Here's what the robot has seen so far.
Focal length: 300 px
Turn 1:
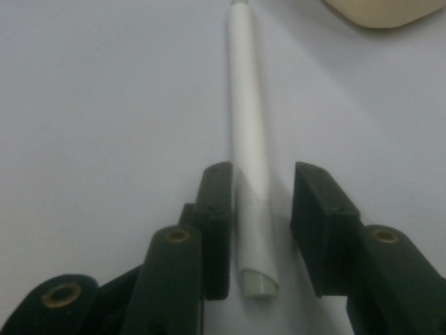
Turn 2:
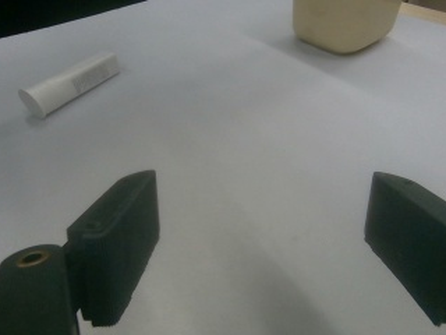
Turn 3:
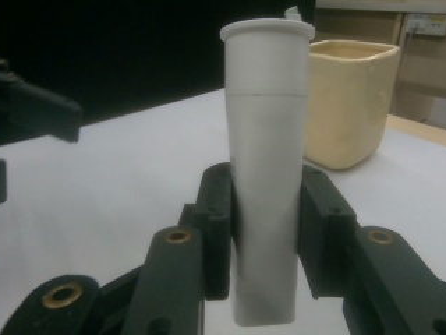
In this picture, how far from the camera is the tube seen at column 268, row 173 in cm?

8 centimeters

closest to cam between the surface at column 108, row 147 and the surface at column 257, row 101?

The surface at column 257, row 101

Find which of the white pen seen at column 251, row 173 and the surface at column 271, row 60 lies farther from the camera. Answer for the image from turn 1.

The surface at column 271, row 60

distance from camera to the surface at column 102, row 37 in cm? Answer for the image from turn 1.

16 centimeters

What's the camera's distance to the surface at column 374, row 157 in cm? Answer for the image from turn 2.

20 centimeters

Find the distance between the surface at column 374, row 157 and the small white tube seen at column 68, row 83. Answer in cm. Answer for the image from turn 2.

25 centimeters

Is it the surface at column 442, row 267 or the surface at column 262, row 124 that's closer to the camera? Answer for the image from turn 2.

The surface at column 442, row 267

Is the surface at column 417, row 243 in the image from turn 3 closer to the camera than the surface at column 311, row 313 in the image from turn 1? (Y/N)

N

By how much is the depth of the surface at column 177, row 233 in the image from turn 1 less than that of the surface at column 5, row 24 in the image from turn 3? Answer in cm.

35 centimeters

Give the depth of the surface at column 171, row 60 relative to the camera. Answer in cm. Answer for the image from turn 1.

15 centimeters

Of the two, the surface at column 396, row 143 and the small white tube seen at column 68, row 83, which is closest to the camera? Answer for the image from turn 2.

The surface at column 396, row 143

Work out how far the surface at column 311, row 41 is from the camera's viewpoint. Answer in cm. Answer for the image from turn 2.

30 centimeters

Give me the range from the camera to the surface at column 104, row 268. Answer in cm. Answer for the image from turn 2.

7 centimeters

